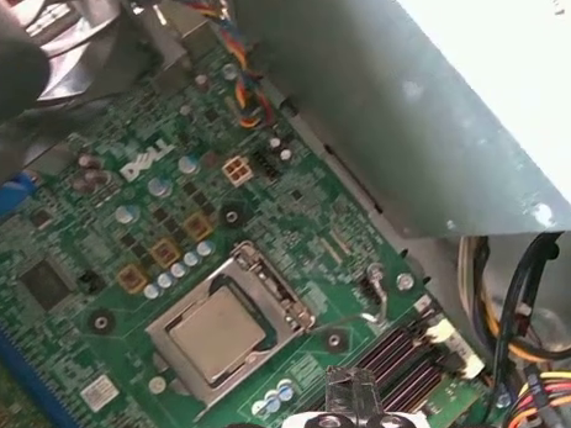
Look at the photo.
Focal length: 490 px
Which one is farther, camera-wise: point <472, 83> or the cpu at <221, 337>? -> The cpu at <221, 337>
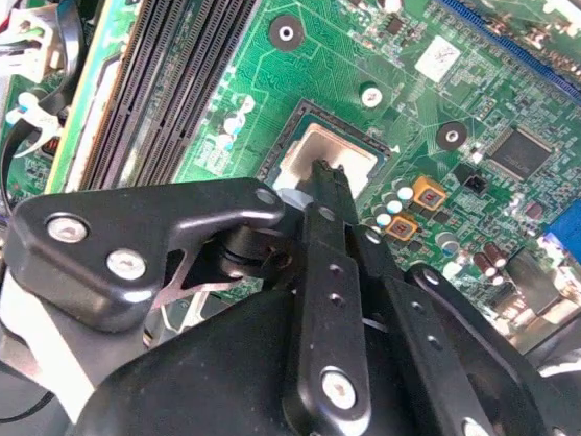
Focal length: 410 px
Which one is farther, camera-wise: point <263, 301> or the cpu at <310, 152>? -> The cpu at <310, 152>
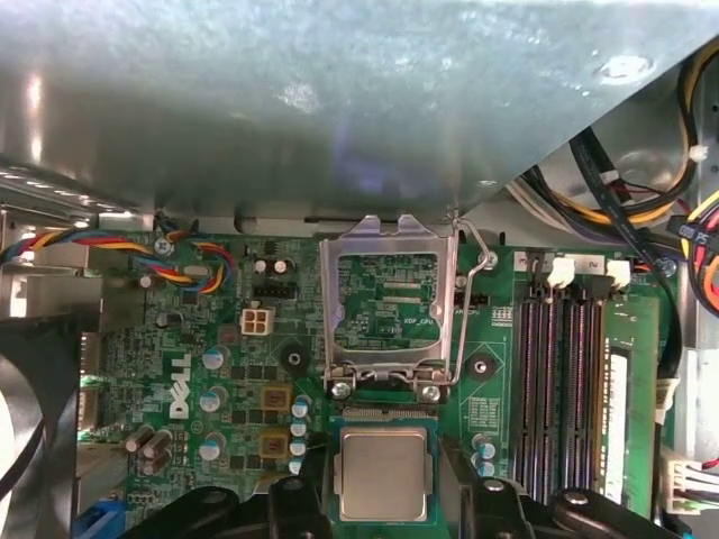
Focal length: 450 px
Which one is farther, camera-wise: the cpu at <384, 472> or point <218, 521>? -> The cpu at <384, 472>
